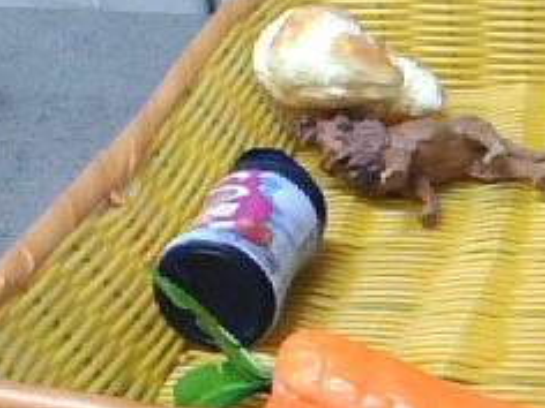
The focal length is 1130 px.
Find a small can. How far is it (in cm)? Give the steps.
Location: (239, 261)
Edge pixels: (205, 200), (297, 274)
Apparent size = sqrt((297 - 205)^2 + (274 - 200)^2) = 118 px
Real size ≈ 4.5 cm
Distance = focal length * real size / apparent size = 1130 * 4.5 / 118 = 43.1 cm
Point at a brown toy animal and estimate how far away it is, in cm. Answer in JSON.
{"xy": [386, 160], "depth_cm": 49.4}
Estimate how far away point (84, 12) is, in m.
0.79
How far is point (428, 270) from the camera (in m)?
0.47
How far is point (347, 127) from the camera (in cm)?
50.9
